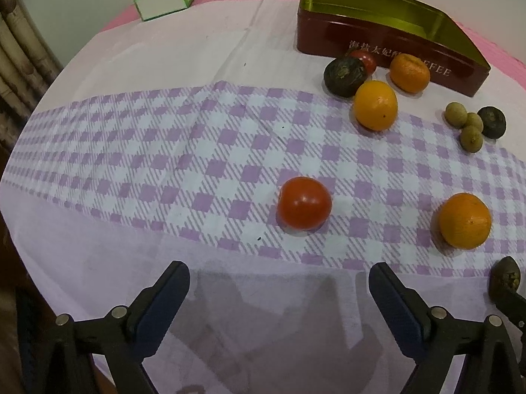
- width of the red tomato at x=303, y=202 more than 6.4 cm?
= no
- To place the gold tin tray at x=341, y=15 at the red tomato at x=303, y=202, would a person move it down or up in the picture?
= down
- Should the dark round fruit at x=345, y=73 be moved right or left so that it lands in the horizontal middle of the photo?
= left
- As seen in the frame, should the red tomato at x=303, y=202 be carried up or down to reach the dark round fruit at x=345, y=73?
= up
